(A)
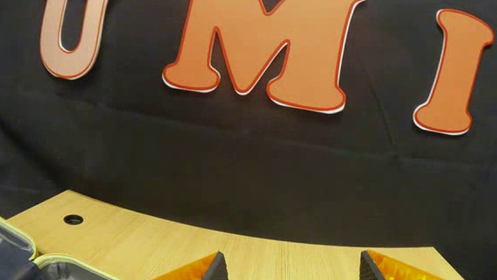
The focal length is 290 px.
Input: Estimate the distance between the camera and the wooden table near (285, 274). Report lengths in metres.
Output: 0.507
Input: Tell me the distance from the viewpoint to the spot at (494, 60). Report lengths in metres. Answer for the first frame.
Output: 0.399
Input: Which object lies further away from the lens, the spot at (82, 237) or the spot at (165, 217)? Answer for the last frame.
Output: spot at (165, 217)
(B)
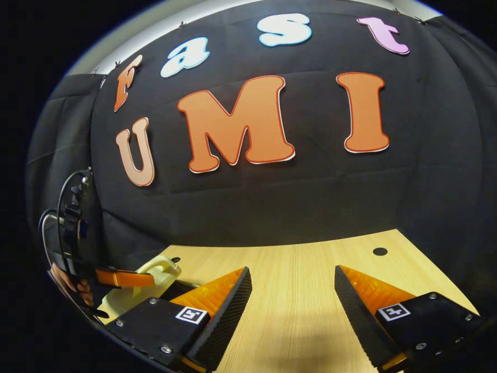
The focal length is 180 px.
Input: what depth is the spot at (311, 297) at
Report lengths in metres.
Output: 0.355
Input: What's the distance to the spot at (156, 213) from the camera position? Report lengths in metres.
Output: 0.689
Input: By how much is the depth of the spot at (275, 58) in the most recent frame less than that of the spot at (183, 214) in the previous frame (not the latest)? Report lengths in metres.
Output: 0.227
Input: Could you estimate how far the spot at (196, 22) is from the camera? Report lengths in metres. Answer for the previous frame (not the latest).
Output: 0.468
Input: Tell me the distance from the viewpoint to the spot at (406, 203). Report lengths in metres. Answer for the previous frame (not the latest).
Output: 0.543
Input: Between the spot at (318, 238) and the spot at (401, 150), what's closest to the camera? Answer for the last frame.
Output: spot at (401, 150)
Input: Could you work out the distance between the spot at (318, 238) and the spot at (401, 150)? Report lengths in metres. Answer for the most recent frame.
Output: 0.444
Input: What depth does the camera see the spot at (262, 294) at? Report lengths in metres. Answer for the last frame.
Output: 0.411
